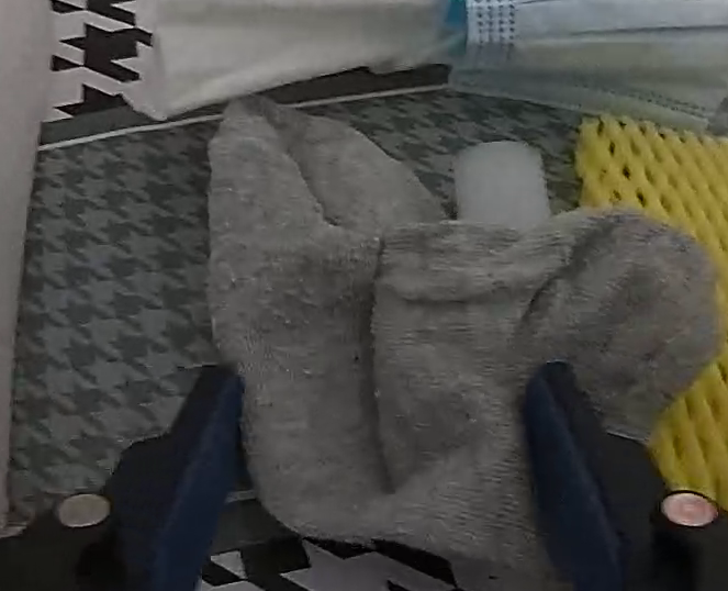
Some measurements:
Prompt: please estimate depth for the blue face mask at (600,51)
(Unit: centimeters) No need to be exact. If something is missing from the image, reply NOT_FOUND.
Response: 16

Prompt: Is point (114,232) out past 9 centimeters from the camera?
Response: yes

